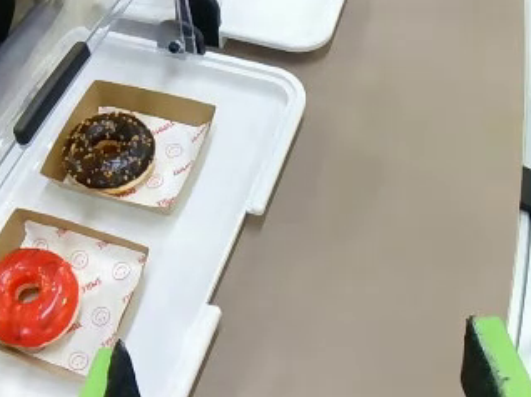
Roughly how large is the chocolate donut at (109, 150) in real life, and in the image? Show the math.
Real span ≈ 9.2 cm
Opposite edges: (64, 152), (154, 152)
Apparent span = 154 − 64 = 90 px
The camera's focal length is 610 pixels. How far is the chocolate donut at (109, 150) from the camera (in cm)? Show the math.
Distance = focal length × real span ÷ apparent span = 610 × 9.2 ÷ 90 = 62.4 cm
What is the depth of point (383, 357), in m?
0.499
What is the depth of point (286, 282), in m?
0.543
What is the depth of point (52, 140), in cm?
62.8
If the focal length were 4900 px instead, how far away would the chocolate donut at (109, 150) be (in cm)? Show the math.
Distance = focal length × real span ÷ apparent span = 4900 × 9.2 ÷ 90 = 500.9 cm
